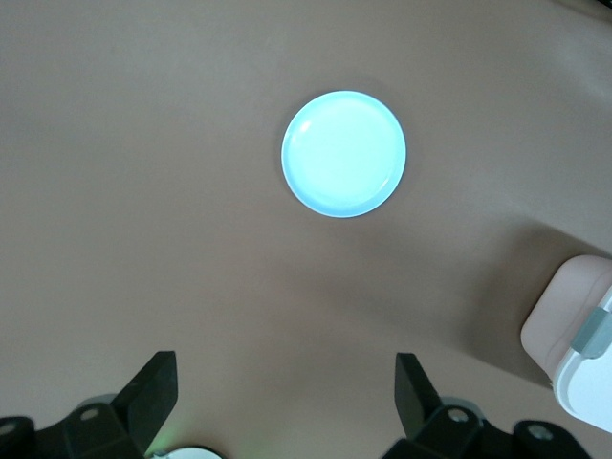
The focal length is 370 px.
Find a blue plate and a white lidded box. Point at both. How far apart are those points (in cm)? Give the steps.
Blue plate: at (344, 152), depth ~ 56.4 cm
White lidded box: at (574, 345), depth ~ 48.8 cm
Offset across the image ~ 40.4 cm
Depth offset = 56.4 - 48.8 = 7.6 cm
Total distance = sqrt(offset across the image**2 + depth offset**2) = sqrt(40.4**2 + 7.6**2) = 41.1 cm
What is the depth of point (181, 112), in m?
0.555
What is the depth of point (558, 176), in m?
0.581
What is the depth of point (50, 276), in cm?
60.9
